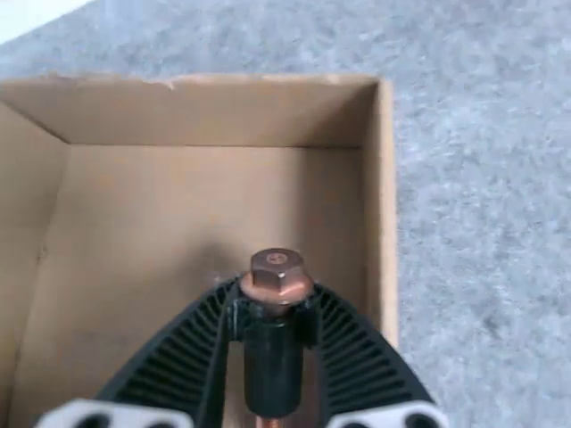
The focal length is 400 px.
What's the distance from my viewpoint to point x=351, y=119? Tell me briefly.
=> 6.3 inches.
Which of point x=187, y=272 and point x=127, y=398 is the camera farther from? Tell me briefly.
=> It's point x=187, y=272.
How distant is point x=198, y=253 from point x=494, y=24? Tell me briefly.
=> Best guess: 6.9 inches.
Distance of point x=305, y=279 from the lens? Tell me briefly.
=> That's 4.4 inches.
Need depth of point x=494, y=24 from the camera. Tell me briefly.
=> Looks like 7.6 inches.
